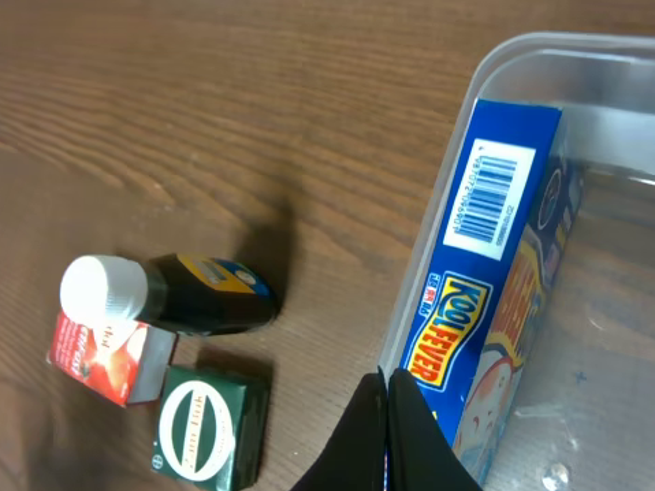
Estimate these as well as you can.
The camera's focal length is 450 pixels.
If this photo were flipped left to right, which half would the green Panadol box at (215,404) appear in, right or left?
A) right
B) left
A
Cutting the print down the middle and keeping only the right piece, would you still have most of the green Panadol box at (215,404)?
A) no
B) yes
A
